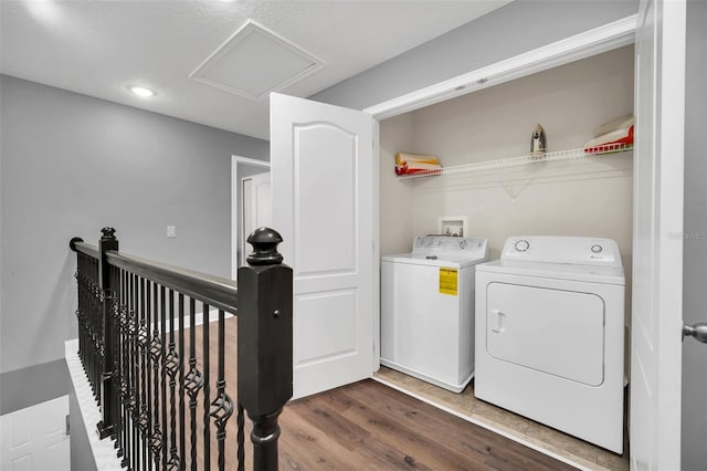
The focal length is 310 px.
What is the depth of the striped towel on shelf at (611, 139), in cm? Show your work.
Endpoints: (583, 150), (634, 133)
Physical size ≈ 32.5 cm
Size in the image = sqrt((634 - 583)^2 + (150 - 133)^2) = 54 px
Depth = focal length * physical size / size in the image = 310 * 32.5 / 54 = 186.6 cm
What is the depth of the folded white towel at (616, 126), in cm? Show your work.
Endpoints: (595, 131), (634, 118)
Physical size ≈ 25.4 cm
Size in the image = sqrt((634 - 595)^2 + (131 - 118)^2) = 41 px
Depth = focal length * physical size / size in the image = 310 * 25.4 / 41 = 192.0 cm
